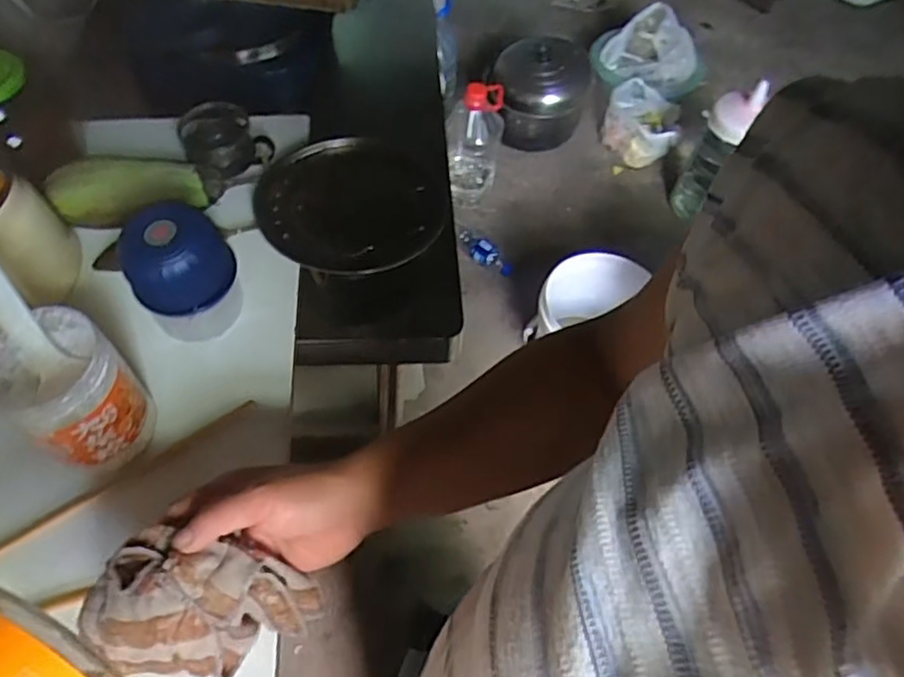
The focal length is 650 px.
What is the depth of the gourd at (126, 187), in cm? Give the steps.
Edges: (44, 193), (207, 194)
Physical size ≈ 16.1 cm
Apparent size = √((207 − 44)² + (194 − 193)²) = 163 px
Depth = focal length × physical size / apparent size = 650 × 16.1 / 163 = 64.2 cm
